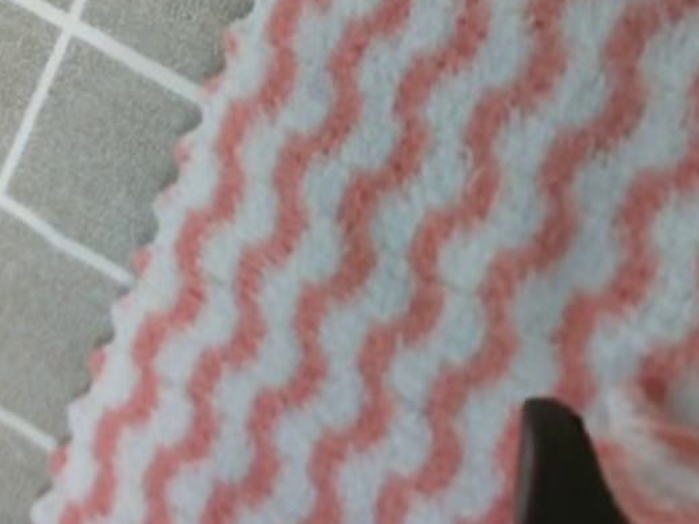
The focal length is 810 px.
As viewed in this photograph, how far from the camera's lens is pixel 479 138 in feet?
0.462

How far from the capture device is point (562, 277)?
0.447ft

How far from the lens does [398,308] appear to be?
145 millimetres

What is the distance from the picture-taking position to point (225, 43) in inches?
6.23

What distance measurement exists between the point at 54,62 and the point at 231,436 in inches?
3.40

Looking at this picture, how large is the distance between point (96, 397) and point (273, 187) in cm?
5.7

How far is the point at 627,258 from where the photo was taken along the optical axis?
0.133m

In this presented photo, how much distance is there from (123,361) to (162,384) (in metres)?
0.010

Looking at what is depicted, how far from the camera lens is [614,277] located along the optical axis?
13.3 cm

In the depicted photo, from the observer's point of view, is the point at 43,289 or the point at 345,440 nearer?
the point at 345,440

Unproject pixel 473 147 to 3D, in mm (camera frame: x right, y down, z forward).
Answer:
(22, -20, 141)

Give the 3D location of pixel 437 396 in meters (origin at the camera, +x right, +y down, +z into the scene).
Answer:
(0.016, 0.024, 0.143)

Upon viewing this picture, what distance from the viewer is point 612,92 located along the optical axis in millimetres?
134

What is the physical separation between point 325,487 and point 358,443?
0.035ft

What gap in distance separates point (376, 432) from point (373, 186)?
0.045 m

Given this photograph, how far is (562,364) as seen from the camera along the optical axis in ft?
0.447

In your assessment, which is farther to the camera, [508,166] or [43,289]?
[43,289]

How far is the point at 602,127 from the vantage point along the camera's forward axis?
134 millimetres

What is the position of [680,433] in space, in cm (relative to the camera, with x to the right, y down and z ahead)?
(5.3, 2.7, 12.9)
